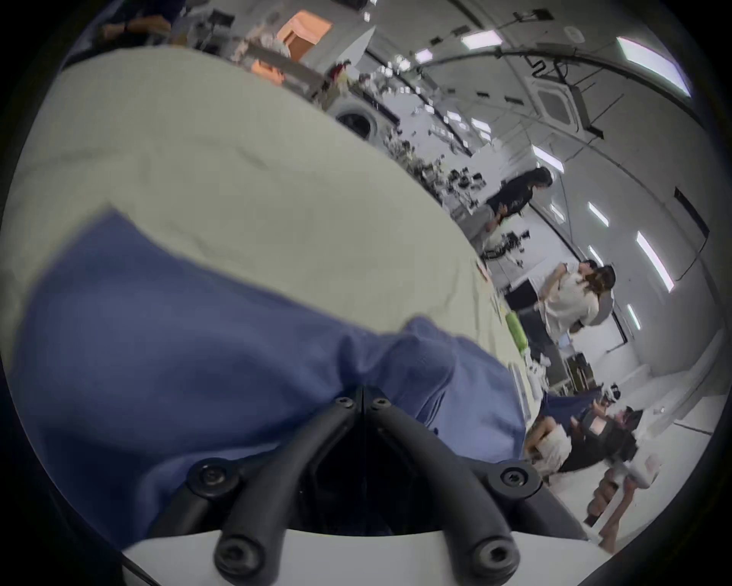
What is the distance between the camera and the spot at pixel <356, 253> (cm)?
Approx. 22 centimetres.
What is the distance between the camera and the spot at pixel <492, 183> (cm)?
Approx. 592 centimetres.
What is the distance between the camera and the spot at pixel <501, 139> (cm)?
Approx. 495 centimetres.
